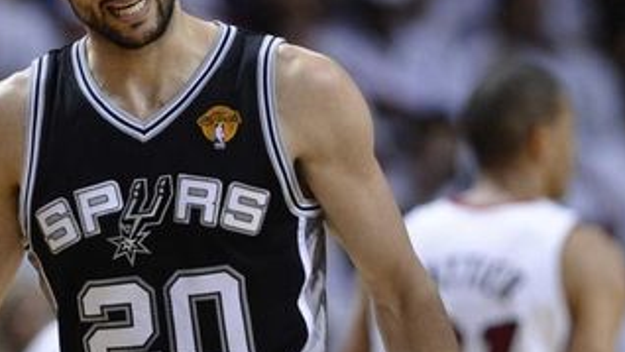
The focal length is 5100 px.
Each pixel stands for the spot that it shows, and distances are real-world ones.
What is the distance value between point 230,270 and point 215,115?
1.25 feet

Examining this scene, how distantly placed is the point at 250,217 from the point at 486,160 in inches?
196

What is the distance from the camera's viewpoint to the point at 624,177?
3112cm

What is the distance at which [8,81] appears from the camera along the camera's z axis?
12.1 meters

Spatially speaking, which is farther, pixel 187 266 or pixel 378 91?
pixel 378 91

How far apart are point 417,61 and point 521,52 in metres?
0.86

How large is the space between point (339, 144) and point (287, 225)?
246 millimetres

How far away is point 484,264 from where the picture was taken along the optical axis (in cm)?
1608

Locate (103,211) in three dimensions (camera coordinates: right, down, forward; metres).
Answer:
(-0.48, 0.08, 11.74)

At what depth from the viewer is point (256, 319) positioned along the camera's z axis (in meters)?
11.6

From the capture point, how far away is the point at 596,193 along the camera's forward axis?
31.2 m

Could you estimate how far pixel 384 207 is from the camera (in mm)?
11657

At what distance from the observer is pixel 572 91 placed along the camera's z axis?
32088 millimetres

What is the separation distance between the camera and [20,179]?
12.0 m

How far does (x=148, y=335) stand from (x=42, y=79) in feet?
2.70

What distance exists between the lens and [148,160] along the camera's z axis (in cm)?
1177

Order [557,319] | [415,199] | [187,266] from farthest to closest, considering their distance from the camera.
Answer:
[415,199] → [557,319] → [187,266]

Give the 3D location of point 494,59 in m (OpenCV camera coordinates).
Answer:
(1.13, -0.72, 31.87)

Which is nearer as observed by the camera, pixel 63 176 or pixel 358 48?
pixel 63 176

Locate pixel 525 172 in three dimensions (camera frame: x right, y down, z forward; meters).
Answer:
(0.69, -0.01, 16.52)

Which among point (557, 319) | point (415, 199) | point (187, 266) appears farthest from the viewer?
point (415, 199)

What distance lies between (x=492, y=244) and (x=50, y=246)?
438 centimetres
